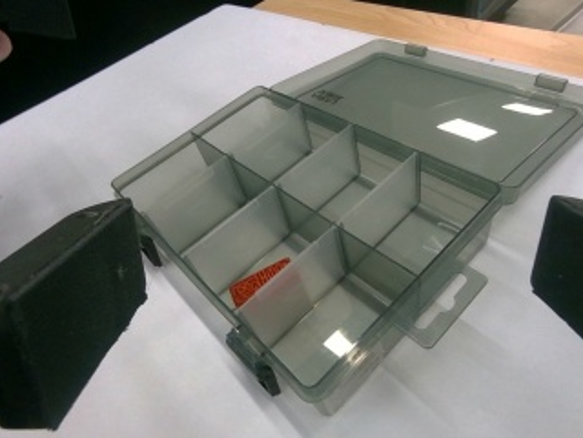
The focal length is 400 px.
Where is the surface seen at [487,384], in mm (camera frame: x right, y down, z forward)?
(85, 72, 167)

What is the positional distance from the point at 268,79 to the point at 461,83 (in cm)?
18.2

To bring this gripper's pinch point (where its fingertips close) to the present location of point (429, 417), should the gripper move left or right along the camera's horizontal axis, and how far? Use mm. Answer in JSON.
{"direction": "right", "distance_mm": 44}

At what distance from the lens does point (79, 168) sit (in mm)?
364

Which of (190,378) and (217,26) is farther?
(217,26)

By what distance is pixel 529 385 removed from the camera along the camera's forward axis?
0.533ft

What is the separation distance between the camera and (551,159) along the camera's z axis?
0.728ft

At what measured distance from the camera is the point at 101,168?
0.36m

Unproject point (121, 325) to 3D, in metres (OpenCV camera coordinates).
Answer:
(-0.032, 0.020, 0.075)

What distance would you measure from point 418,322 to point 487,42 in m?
0.35

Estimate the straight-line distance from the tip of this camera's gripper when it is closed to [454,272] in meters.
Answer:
0.08

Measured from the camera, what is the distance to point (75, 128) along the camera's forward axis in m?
0.42

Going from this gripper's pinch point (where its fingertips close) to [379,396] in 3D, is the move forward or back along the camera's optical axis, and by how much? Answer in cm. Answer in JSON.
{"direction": "forward", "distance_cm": 6.3}

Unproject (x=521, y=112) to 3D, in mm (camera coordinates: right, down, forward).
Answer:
(162, -75, 270)

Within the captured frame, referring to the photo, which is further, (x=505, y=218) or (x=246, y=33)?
(x=246, y=33)

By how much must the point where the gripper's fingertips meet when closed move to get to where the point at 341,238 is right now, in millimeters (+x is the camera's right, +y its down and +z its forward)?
(11, 3, 83)

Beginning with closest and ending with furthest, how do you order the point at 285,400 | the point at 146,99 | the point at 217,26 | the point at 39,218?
the point at 285,400
the point at 39,218
the point at 146,99
the point at 217,26

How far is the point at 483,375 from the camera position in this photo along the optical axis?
17.0cm

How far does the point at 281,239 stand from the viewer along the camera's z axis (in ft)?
0.81

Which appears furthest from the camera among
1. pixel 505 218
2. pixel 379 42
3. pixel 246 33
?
pixel 246 33

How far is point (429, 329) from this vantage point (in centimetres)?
15.4

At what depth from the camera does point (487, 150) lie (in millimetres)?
256

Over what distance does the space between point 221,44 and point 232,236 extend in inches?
13.39

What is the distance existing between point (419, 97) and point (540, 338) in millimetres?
201

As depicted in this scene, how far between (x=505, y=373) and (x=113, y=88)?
0.47 metres

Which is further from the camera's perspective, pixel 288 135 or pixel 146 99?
pixel 146 99

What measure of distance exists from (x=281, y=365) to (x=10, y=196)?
33.1 centimetres
